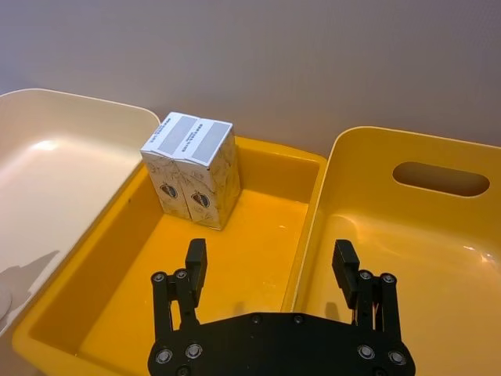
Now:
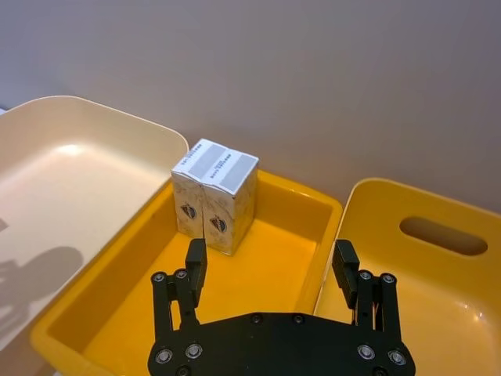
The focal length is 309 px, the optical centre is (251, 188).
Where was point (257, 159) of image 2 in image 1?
[230, 125]
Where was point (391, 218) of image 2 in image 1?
[383, 168]
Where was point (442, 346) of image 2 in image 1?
[449, 293]
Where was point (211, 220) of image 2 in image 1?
[193, 196]
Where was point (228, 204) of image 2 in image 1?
[205, 176]
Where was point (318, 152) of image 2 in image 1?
[295, 107]
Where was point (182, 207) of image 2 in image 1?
[161, 187]
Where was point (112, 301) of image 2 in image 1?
[101, 293]
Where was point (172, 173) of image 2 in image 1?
[142, 153]
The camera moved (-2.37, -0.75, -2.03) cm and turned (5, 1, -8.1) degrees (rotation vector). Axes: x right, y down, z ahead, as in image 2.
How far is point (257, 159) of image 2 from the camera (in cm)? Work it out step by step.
Same point in image 1: (230, 125)
Lens distortion: small
With the camera's turn undone = (230, 125) rotated by (-5, -1, 8.1) degrees = (232, 150)
Parallax in x = 232 - 257 = -25 px
Pixels from centre = 232 - 251 = -19 px
Depth = (focal length * move right - pixels from centre * move ahead) / parallax = (309 * (-2.37) - (-19) * (-2.03)) / (-25) = (-732.33 - 38.57) / (-25) = -770.9 / (-25) = 30.8 cm
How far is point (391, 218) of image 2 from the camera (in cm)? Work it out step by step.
Same point in image 1: (383, 168)
Lens distortion: small
With the camera's turn undone = (383, 168) rotated by (-5, -1, 8.1) degrees = (376, 213)
Parallax in x = 376 - 391 = -15 px
Pixels from centre = 376 - 251 = 125 px
Depth = (focal length * move right - pixels from centre * move ahead) / parallax = (309 * (-2.37) - 125 * (-2.03)) / (-15) = (-732.33 - (-253.75)) / (-15) = -478.58 / (-15) = 31.9 cm
